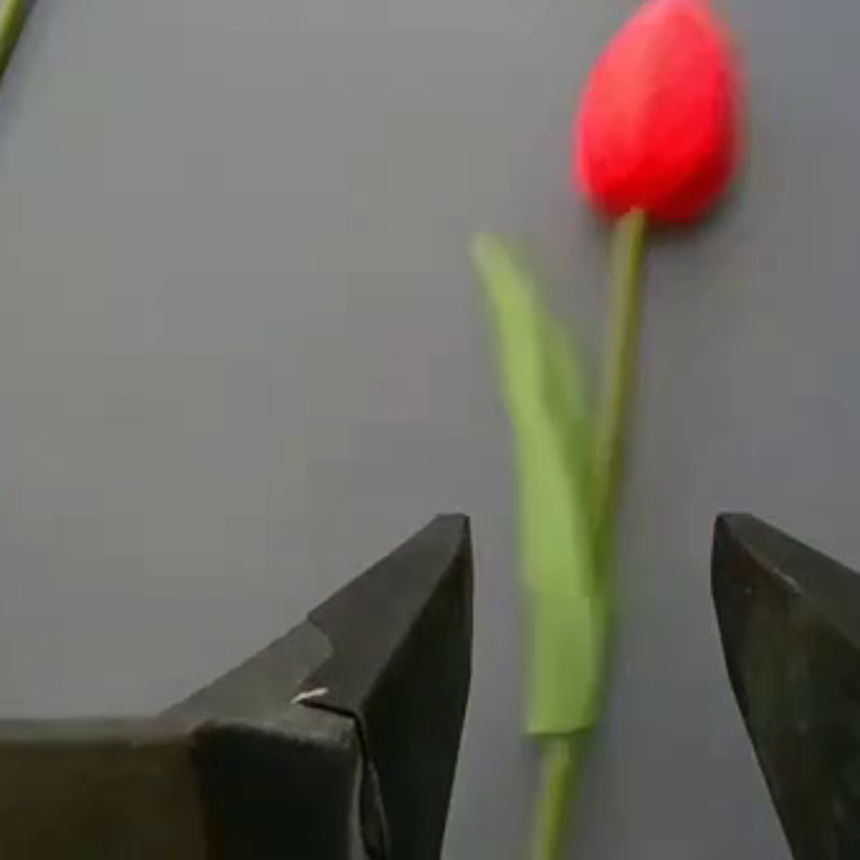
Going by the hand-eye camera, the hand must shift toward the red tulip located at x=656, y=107 up.
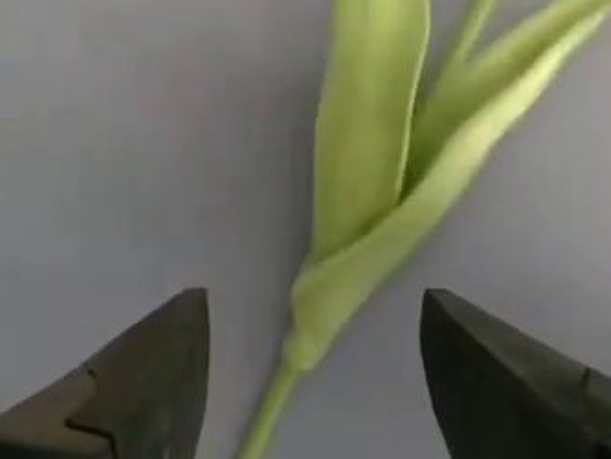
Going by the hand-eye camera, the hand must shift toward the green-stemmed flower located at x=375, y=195 up.
